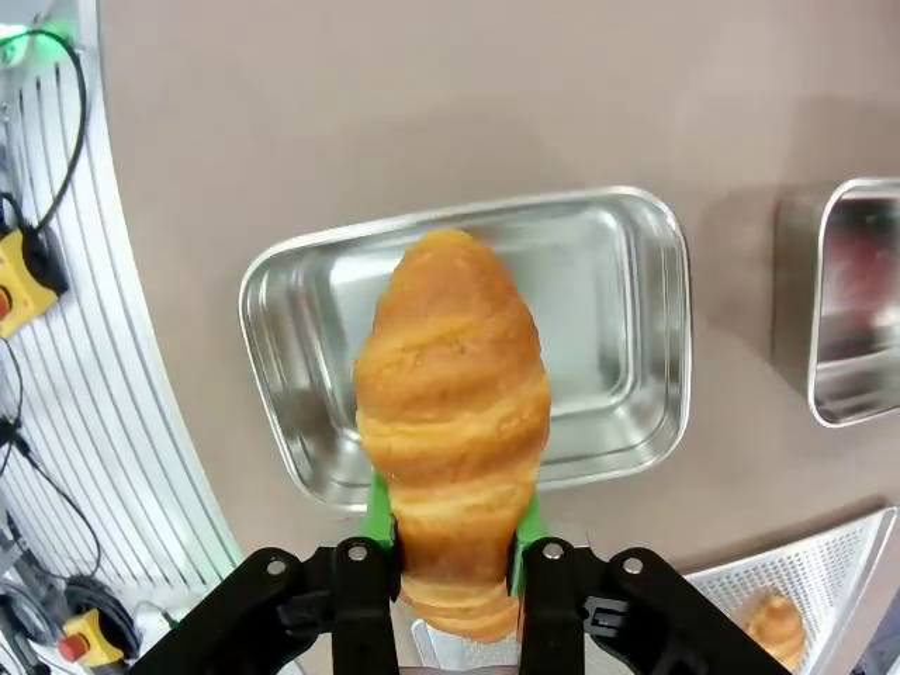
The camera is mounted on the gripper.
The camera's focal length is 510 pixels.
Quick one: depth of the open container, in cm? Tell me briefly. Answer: The camera is 24.2 cm from the open container.
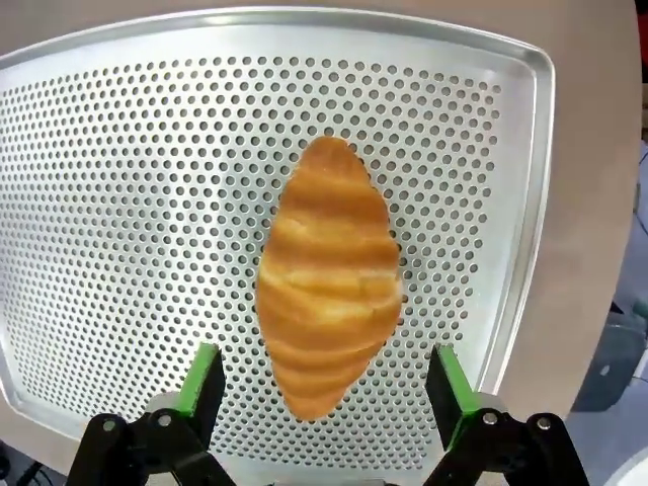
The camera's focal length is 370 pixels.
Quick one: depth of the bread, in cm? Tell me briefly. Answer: The camera is 14.9 cm from the bread.
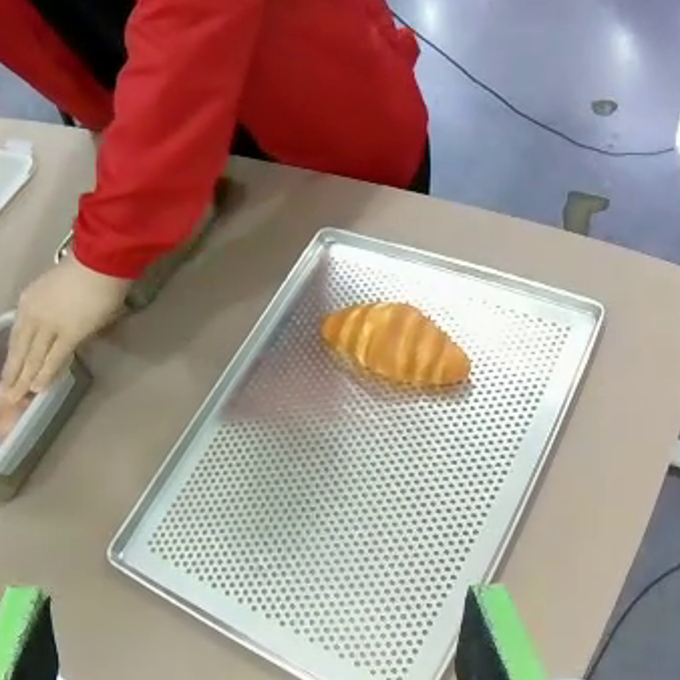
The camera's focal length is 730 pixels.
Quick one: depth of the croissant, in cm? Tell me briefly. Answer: The camera is 61.8 cm from the croissant.
